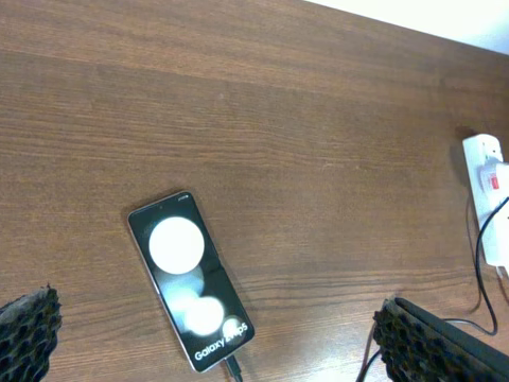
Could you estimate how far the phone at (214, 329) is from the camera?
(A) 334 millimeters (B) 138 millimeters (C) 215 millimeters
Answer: A
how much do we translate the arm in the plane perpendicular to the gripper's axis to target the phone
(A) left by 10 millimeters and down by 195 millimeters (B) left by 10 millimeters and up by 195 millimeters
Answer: A
